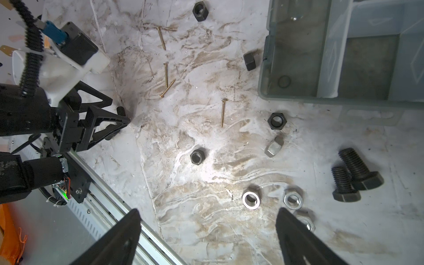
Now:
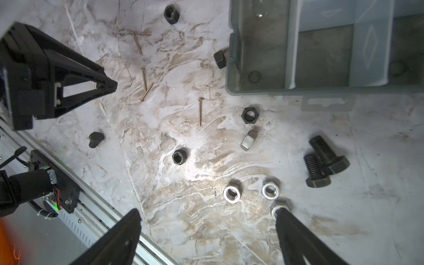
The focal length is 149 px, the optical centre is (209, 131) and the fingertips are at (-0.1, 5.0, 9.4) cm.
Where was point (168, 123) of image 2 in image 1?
[188, 122]
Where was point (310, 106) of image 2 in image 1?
[349, 117]
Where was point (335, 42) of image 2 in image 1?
[376, 52]
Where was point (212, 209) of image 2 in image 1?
[227, 213]
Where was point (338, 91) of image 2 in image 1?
[382, 104]
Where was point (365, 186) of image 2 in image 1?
[397, 205]
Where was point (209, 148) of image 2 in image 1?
[229, 151]
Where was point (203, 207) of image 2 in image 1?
[218, 209]
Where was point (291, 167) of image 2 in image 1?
[316, 177]
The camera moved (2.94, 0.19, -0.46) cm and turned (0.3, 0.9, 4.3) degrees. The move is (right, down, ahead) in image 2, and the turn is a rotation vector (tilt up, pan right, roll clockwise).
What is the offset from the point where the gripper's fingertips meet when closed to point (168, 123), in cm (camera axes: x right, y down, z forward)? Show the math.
Same point in image 1: (188, 122)
Lens distortion: small
With the camera's turn undone = (188, 122) rotated by (-0.3, -0.9, -4.3) degrees = (185, 124)
Shift in x = 185 − 168 = 17 px
Pixels from centre = 185 − 209 = -24 px
Depth = (focal length × move right − pixels from centre × move ahead) ÷ shift = (149 × 2.94 − (-24) × (-0.46)) ÷ 17 = (438.06 − 11.04) ÷ 17 = 427.02 ÷ 17 = 25.1 cm
Right of the camera ≈ -6.8 cm
Down from the camera ≈ -1.2 cm
Offset = (right, down, depth) − fingertips = (-6.8, -1.2, 25.1) − (-0.1, 5.0, 9.4) = (-6.7, -6.2, 15.7) cm
Between the fingers? no
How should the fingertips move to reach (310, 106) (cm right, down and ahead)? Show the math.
Same point in image 1: (349, 117)
Lens distortion: small
With the camera's turn undone = (349, 117) rotated by (-0.3, -0.9, -4.3) degrees = (343, 108)
Shift in x = 343 − 310 = 33 px
Pixels from centre = 343 − 209 = 134 px
Depth = (focal length × move right − pixels from centre × move ahead) ÷ shift = (149 × 2.94 − 134 × (-0.46)) ÷ 33 = (438.06 − (-61.64)) ÷ 33 = 499.7 ÷ 33 = 15.1 cm
Right of the camera = (x − centre x) × depth ÷ focal length = (310 − 209) × 15.1 ÷ 149 = 10.2 cm
Down from the camera = (y − centre y) × depth ÷ focal length = (106 − 131) × 15.1 ÷ 149 = -2.5 cm
Offset = (right, down, depth) − fingertips = (10.2, -2.5, 15.1) − (-0.1, 5.0, 9.4) = (10.3, -7.5, 5.7) cm
Between the fingers? no
